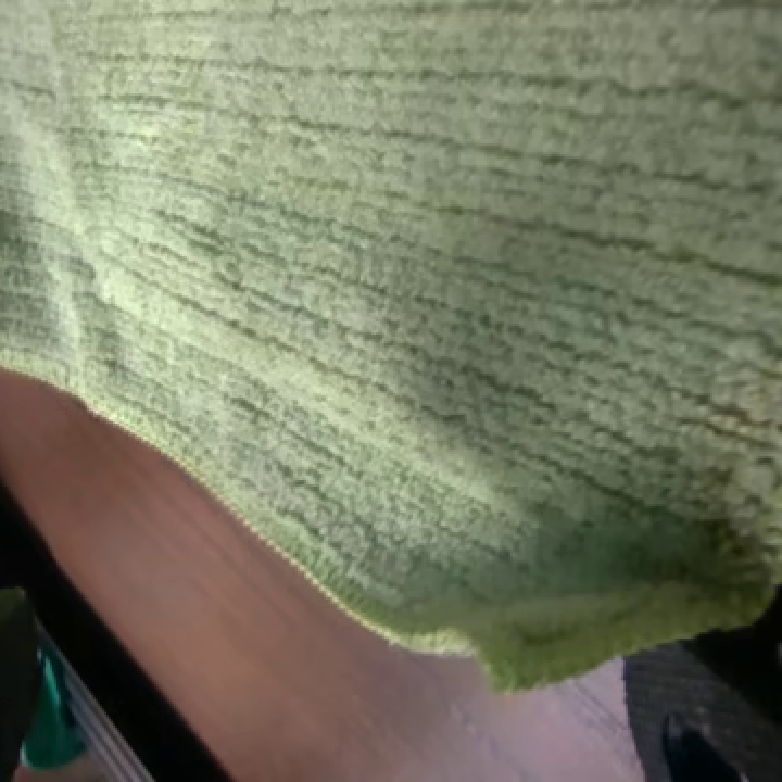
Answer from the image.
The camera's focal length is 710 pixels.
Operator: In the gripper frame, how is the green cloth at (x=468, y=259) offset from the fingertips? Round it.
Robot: Right: 2 cm, up: 5 cm and forward: 2 cm.
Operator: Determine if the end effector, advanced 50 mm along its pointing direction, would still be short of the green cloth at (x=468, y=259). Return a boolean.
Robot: False
